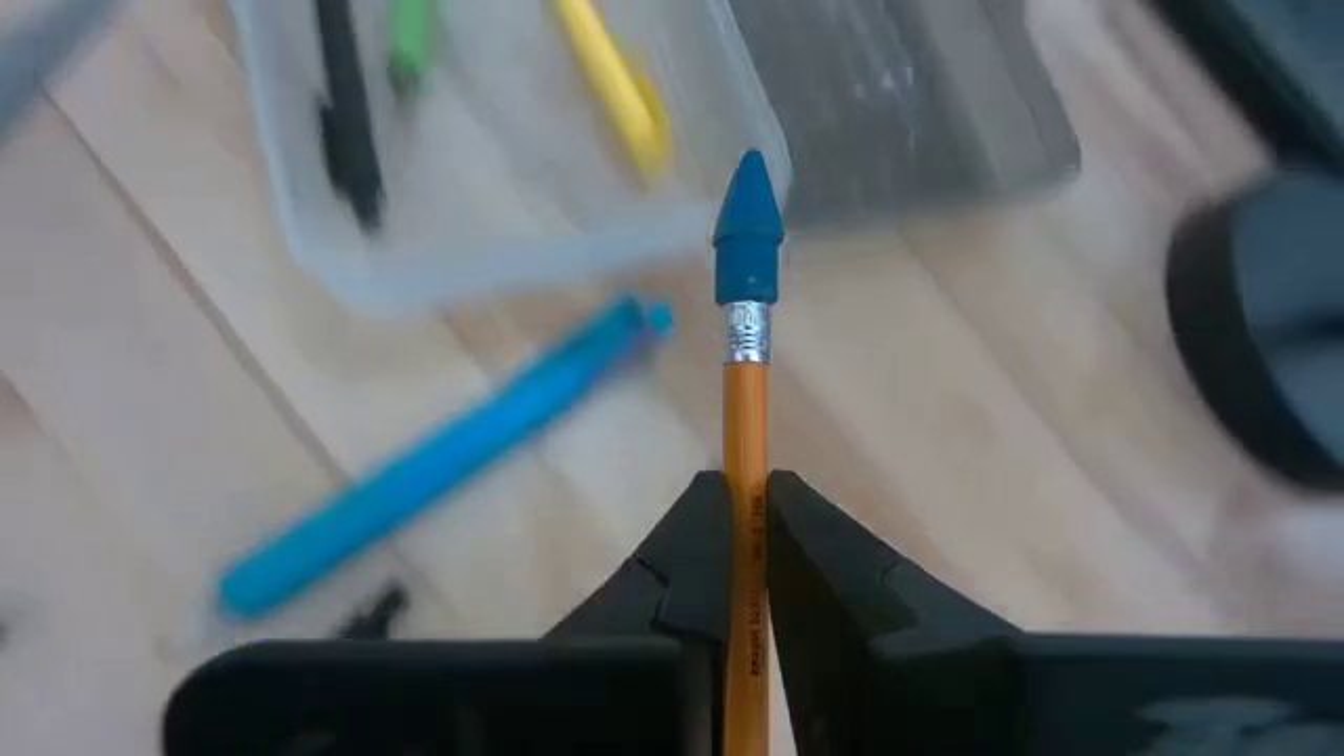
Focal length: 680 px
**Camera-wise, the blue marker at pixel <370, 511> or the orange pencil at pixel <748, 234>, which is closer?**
Between the blue marker at pixel <370, 511> and the orange pencil at pixel <748, 234>, the one that comes first in depth is the orange pencil.

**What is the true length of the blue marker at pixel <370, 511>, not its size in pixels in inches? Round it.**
The true length of the blue marker at pixel <370, 511>, not its pixel size, is 5 inches.

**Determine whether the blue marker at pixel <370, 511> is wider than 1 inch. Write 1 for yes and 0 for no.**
0

